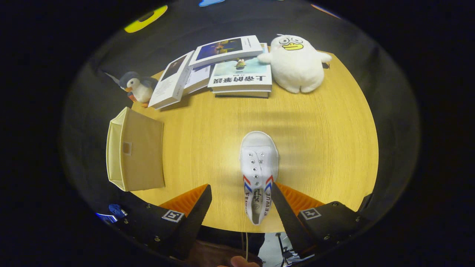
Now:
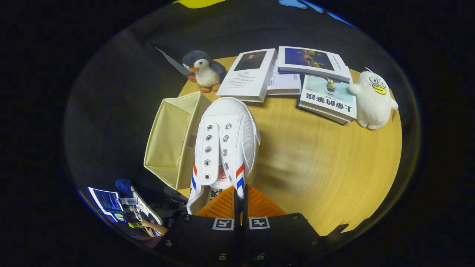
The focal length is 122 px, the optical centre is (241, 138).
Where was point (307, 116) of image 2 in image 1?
[226, 102]
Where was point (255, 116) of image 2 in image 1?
[182, 116]
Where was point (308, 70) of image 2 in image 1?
[216, 58]
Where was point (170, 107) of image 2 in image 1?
[115, 126]
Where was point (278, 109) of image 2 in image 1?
[200, 104]
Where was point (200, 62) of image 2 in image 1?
[131, 82]
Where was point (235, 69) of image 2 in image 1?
[162, 79]
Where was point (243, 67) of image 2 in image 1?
[167, 75]
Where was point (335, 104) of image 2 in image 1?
[244, 79]
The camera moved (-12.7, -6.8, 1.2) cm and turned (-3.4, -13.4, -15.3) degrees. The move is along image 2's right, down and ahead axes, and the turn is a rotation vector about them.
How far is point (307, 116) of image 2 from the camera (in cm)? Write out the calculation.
Match in image 1: (226, 102)
Lens distortion: too large to triangulate
Estimated depth ≈ 33.1 cm
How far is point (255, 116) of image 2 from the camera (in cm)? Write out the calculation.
Match in image 1: (182, 116)
Lens distortion: too large to triangulate
Estimated depth ≈ 38.9 cm
